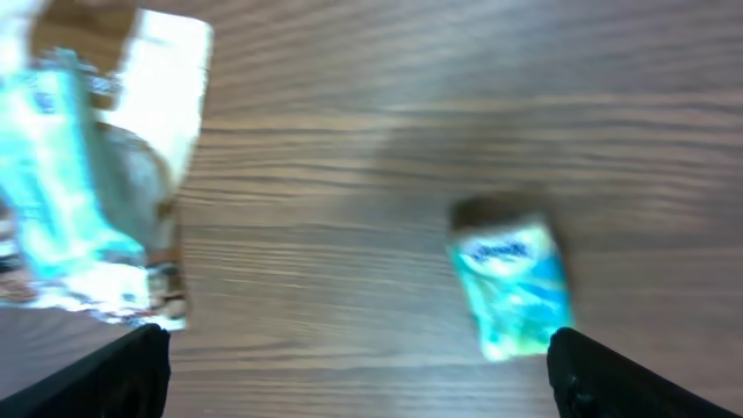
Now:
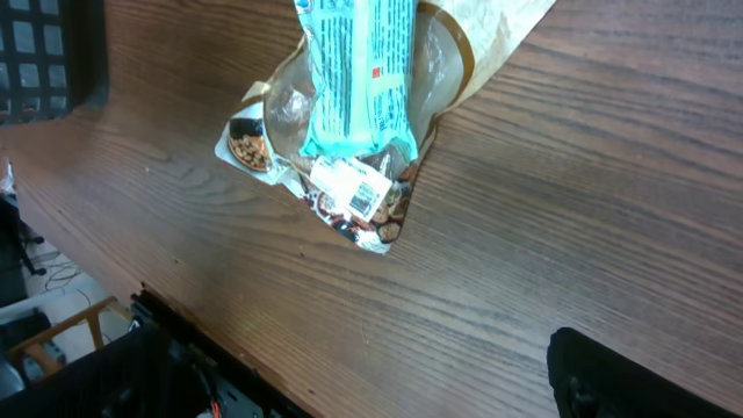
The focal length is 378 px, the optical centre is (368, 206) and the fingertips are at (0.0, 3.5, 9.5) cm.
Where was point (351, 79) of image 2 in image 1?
[52, 206]
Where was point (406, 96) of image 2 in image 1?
[102, 207]
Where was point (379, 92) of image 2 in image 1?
[76, 211]
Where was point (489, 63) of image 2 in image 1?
[176, 151]
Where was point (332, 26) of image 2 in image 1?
[16, 168]
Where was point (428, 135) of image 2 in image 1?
[162, 221]
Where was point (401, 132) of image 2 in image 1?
[110, 236]
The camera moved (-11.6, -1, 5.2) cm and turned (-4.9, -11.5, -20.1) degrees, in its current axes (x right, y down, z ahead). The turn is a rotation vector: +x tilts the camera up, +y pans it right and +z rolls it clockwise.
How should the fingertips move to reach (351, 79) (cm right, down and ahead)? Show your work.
Match in image 1: (52, 206)
Lens distortion: small
With the camera's turn undone = (52, 206) rotated by (4.9, 11.5, 20.1) degrees = (181, 92)
Disparity in x = 181 - 351 = -170 px
Pixels from centre = 181 - 368 = -187 px
Depth = (focal length * move right - pixels from centre * move ahead) / disparity = (378 * (-11.6) - (-187) * 5.2) / (-170) = (-4384.8 - (-972.4)) / (-170) = -3412.4 / (-170) = 20.1 cm
Right of the camera = (x - centre x) * depth / focal length = (351 - 368) * 20.1 / 378 = -0.9 cm
Down from the camera = (y - centre y) * depth / focal length = (79 - 206) * 20.1 / 378 = -6.8 cm
Offset = (right, down, depth) - fingertips = (-0.9, -6.8, 20.1) - (0.0, 3.5, 9.5) = (-0.9, -10.3, 10.6) cm
Would closing now pinch that exact spot? no
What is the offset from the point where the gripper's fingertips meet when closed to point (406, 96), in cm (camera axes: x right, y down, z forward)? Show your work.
Match in image 1: (102, 207)
Lens distortion: small
With the camera's turn undone = (102, 207) rotated by (4.9, 11.5, 20.1) degrees = (218, 106)
Disparity in x = 218 - 406 = -188 px
Pixels from centre = 218 - 368 = -150 px
Depth = (focal length * move right - pixels from centre * move ahead) / disparity = (378 * (-11.6) - (-150) * 5.2) / (-188) = (-4384.8 - (-780)) / (-188) = -3604.8 / (-188) = 19.2 cm
Right of the camera = (x - centre x) * depth / focal length = (406 - 368) * 19.2 / 378 = 1.9 cm
Down from the camera = (y - centre y) * depth / focal length = (96 - 206) * 19.2 / 378 = -5.6 cm
Offset = (right, down, depth) - fingertips = (1.9, -5.6, 19.2) - (0.0, 3.5, 9.5) = (1.9, -9.1, 9.7) cm
Would closing now pinch that exact spot? no
